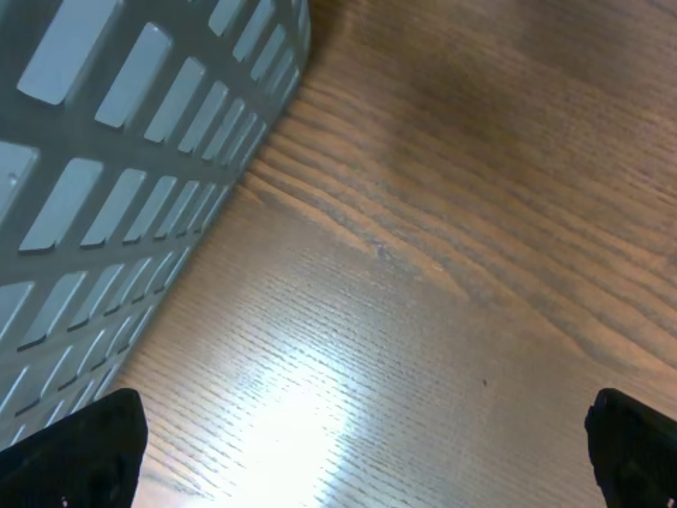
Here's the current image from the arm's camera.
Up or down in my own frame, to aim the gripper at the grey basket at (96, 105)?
up
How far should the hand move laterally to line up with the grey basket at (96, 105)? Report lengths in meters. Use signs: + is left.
0.060
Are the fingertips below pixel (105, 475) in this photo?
no
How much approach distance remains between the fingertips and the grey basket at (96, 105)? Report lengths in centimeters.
3.8
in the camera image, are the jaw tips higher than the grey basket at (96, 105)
no
